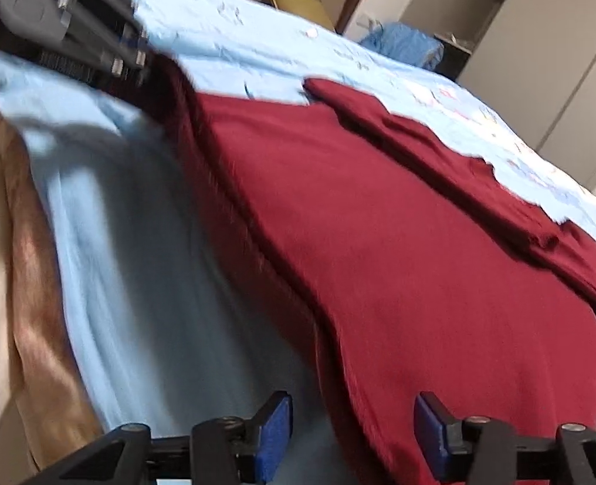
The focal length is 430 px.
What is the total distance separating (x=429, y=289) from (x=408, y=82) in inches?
54.49

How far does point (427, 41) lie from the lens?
2.679 m

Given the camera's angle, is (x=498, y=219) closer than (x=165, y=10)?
Yes

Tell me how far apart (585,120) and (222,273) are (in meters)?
3.032

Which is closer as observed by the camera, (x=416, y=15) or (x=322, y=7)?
(x=322, y=7)

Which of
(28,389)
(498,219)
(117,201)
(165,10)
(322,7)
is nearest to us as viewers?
(28,389)

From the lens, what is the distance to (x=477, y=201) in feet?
1.218

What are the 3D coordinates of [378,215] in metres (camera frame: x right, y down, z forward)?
(0.053, -0.019, 0.288)

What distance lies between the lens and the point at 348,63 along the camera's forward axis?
45.90 inches

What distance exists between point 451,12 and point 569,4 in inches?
38.92

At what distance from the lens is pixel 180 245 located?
0.239 meters

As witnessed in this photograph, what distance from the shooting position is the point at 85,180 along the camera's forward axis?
0.777 ft

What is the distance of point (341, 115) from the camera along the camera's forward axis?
48.2 cm

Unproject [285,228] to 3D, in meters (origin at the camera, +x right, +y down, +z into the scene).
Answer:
(-0.006, -0.007, 0.234)

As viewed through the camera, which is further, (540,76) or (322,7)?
(540,76)

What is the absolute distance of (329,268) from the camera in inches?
8.55

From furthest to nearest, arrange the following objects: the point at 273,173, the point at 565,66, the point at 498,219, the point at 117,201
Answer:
the point at 565,66, the point at 498,219, the point at 273,173, the point at 117,201

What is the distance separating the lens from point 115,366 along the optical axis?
0.177 m

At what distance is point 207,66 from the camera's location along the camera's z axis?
0.470 meters

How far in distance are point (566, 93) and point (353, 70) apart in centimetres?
222.0

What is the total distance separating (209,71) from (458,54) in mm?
3135

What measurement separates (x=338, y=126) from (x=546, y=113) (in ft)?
9.164

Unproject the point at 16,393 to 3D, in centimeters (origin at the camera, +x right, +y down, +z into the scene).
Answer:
(-14.6, 7.0, 17.7)
